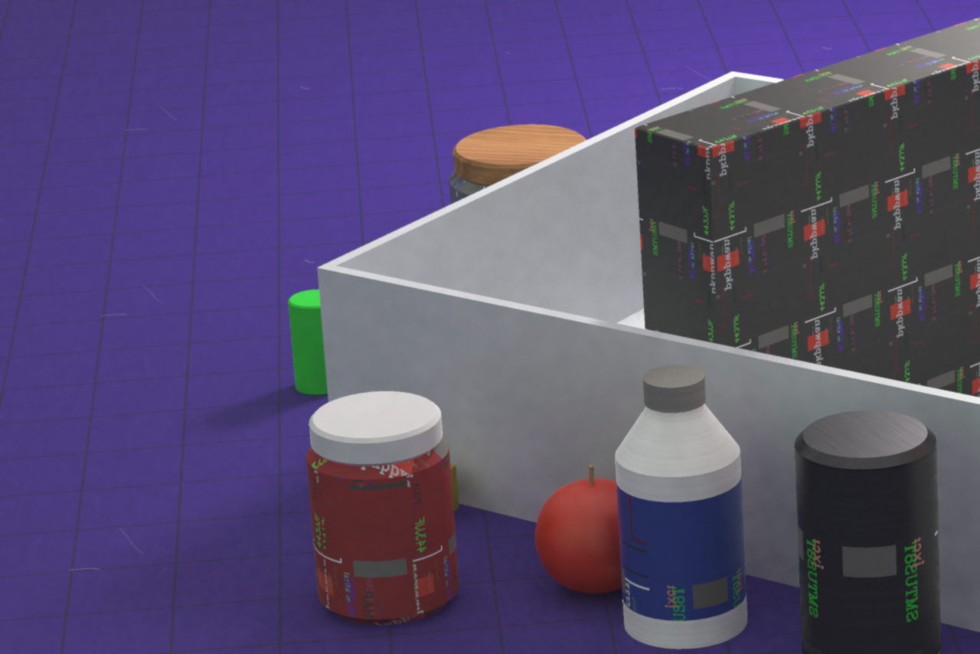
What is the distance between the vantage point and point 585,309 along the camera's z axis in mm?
2203

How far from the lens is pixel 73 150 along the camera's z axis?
2634 millimetres

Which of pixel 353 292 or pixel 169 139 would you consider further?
pixel 169 139

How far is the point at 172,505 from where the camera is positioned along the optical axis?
2.021m

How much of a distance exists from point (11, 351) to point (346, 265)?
1.074 feet

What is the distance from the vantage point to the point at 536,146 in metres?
2.258

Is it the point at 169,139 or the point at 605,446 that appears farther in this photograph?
the point at 169,139

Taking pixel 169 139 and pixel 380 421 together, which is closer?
pixel 380 421

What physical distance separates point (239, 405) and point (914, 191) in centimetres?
42.5

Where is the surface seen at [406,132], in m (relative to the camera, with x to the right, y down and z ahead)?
(-0.059, -0.137, 2.624)

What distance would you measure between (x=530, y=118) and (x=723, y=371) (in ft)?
2.639

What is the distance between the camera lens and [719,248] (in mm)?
1899

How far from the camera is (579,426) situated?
1927mm

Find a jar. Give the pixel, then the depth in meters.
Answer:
(382, 508), 1.831 meters

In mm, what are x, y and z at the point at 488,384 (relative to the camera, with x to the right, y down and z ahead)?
(-1, 30, 1957)

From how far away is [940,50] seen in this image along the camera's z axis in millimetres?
2012

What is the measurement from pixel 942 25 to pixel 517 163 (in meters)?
0.659

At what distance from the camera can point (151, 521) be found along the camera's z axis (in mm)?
2001
